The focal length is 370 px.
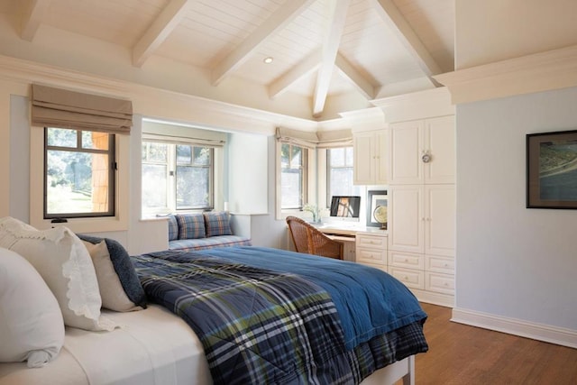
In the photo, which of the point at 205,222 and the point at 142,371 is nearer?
the point at 142,371

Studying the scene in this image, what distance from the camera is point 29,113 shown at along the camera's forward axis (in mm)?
3354

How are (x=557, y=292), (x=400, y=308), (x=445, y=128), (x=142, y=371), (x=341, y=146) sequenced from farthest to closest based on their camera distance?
(x=341, y=146)
(x=445, y=128)
(x=557, y=292)
(x=400, y=308)
(x=142, y=371)

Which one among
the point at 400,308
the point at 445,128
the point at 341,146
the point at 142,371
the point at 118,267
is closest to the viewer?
the point at 142,371

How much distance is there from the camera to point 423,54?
4.46 meters

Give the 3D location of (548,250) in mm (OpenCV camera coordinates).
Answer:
(2206, 489, 3160)

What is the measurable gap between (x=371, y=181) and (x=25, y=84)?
4.06 meters

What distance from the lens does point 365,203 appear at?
5637 millimetres

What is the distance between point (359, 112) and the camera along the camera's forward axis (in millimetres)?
5238

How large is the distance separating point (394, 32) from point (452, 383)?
3.46m

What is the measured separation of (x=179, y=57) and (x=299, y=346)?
12.7 feet

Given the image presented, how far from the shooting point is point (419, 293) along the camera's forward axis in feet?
14.5

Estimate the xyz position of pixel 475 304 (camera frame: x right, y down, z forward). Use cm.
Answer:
(179, 107, 356)

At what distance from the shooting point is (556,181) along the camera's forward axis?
3131 millimetres

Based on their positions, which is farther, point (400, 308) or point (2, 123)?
point (2, 123)

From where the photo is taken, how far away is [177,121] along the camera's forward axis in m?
4.40

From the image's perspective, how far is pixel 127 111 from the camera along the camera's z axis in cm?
388

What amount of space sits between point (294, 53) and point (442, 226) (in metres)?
2.88

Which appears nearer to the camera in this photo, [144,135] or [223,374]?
[223,374]

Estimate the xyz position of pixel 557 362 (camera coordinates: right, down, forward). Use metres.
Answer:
(1.99, 1.26, 2.76)

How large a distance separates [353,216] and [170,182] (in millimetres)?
2837

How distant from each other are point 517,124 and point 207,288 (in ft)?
10.3

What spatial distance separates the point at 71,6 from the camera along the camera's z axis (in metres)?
3.38
